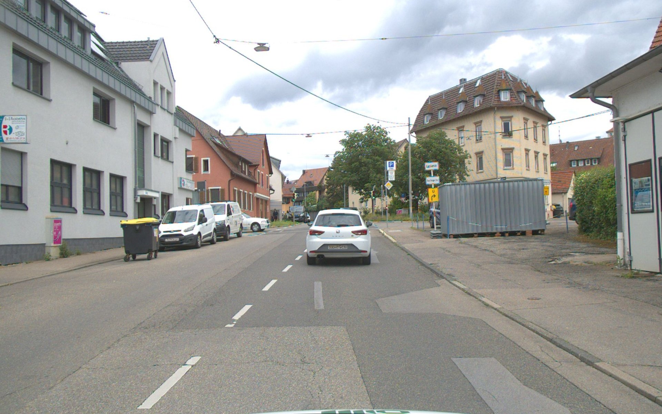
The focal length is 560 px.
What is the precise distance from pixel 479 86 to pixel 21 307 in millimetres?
59682

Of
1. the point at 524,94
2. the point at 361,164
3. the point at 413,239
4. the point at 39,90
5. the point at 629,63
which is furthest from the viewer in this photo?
the point at 361,164

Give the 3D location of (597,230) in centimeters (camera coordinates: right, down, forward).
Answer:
(966, 94, 2060)

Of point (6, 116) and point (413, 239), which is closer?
point (6, 116)

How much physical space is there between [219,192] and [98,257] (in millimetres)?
32910

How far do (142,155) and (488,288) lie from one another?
77.0 ft

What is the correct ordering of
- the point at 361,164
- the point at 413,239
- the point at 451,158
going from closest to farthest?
the point at 413,239 < the point at 451,158 < the point at 361,164

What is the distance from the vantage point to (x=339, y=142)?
66194 millimetres

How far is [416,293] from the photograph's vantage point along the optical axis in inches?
393

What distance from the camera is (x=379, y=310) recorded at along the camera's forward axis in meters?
8.52

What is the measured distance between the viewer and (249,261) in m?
16.8

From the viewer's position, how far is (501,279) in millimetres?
11492

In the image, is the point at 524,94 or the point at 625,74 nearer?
the point at 625,74

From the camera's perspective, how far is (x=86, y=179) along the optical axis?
22.7 meters

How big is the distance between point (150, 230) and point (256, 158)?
41024 millimetres

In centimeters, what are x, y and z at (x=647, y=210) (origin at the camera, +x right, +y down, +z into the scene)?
(675, 14, 1208)

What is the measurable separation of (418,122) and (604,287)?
65.4 metres

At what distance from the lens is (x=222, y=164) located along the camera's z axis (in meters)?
48.5

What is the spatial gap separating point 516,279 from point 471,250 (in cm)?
612

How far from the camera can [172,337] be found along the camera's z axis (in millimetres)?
7014

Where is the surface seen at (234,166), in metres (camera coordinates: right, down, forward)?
(-9.43, -3.25, 51.31)

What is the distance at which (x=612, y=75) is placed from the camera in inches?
477

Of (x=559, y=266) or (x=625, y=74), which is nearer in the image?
(x=625, y=74)
